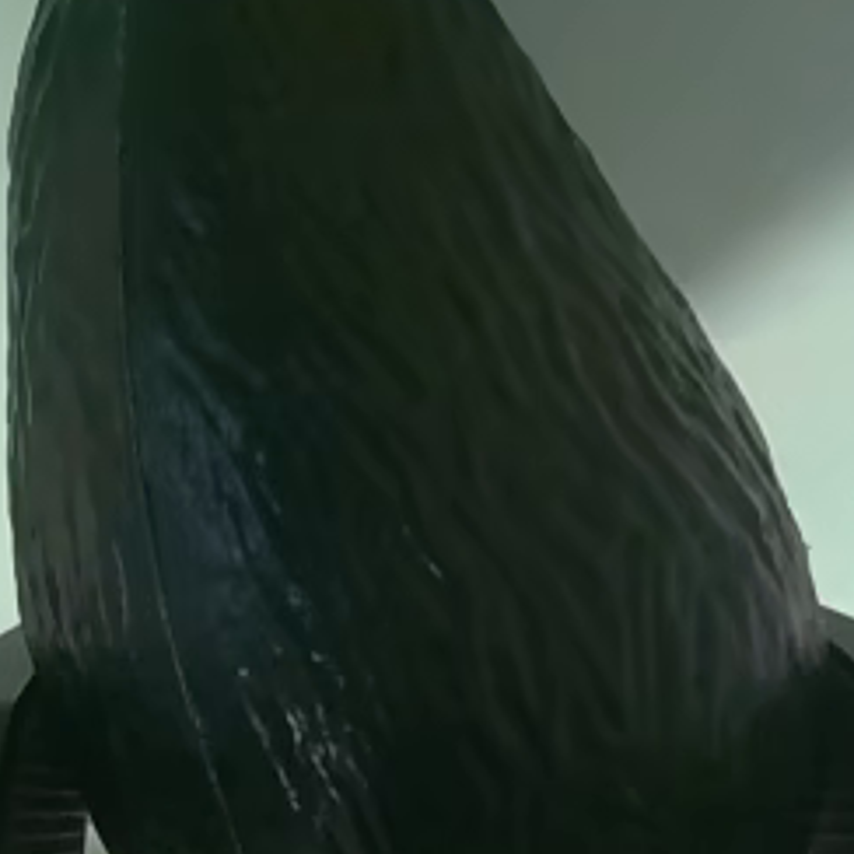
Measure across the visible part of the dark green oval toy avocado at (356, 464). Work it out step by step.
Real size ~ 5.3 cm
Edge pixels: (23, 594), (701, 331)
Size in pixels = sqrt((701 - 23)**2 + (594 - 331)**2) = 727 px
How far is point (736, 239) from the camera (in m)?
0.162
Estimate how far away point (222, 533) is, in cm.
8.7
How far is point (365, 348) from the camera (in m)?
0.085
